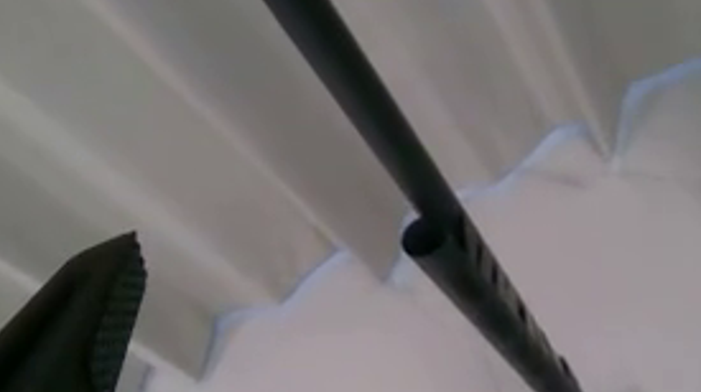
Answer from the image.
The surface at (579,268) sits 47.3 inches from the camera.
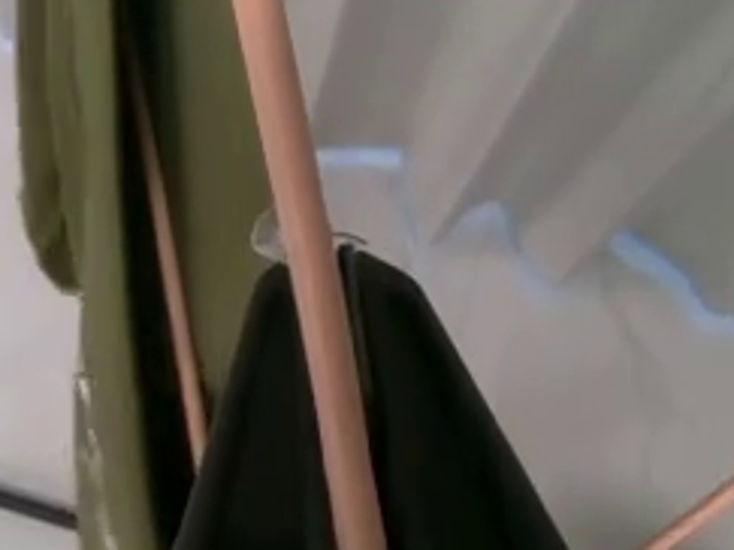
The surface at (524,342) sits 48.7 inches from the camera.
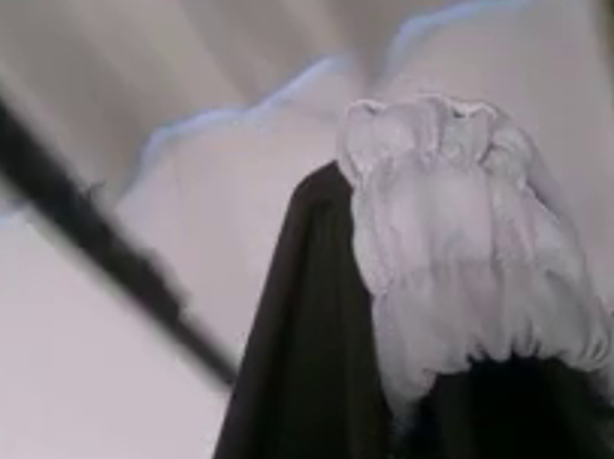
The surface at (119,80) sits 55.3 inches from the camera.
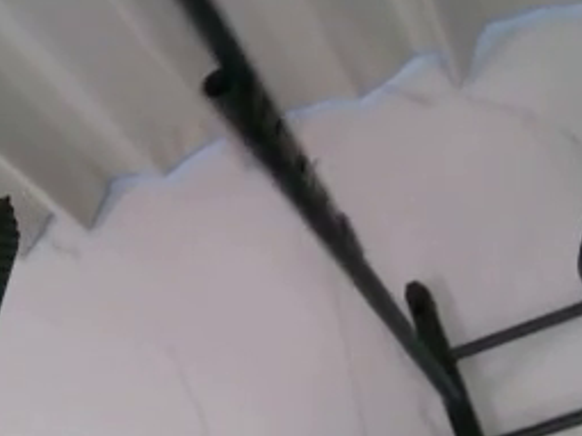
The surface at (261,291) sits 51.1 inches from the camera.
